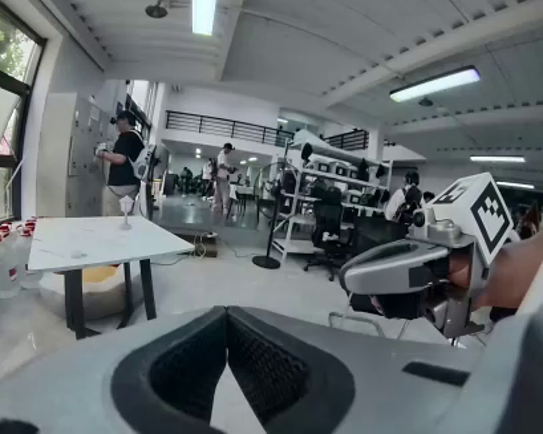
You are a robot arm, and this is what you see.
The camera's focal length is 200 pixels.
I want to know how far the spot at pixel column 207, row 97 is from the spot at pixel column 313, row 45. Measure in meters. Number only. 3.68
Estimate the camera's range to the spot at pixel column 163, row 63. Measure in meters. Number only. 2.40
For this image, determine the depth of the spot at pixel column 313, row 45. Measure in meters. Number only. 2.06
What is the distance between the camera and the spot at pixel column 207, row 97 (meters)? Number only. 4.72
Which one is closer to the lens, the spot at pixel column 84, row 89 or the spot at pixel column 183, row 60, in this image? spot at pixel column 84, row 89
